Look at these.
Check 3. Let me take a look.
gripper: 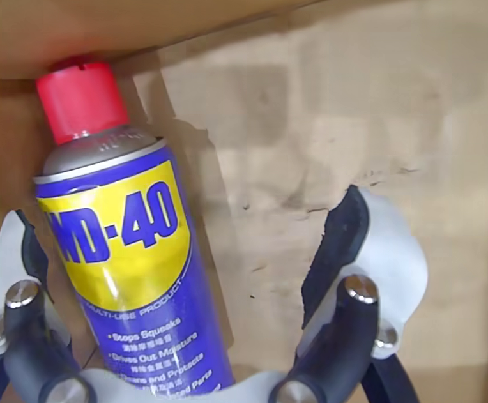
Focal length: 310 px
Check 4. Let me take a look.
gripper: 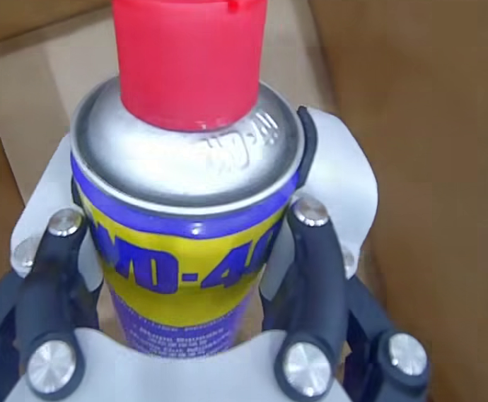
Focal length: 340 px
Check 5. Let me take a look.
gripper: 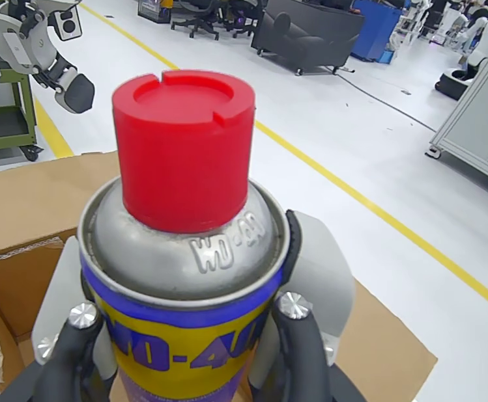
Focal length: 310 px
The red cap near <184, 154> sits 6.4 centimetres from the camera.
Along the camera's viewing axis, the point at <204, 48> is 364.4 centimetres out.
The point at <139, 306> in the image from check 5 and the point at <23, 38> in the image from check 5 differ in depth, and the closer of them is the point at <139, 306> in the image from check 5.
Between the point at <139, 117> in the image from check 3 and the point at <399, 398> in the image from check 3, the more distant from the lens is the point at <139, 117> in the image from check 3.
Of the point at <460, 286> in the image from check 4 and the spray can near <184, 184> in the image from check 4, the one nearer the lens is the spray can near <184, 184> in the image from check 4.
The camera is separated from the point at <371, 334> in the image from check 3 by 7.5 centimetres.
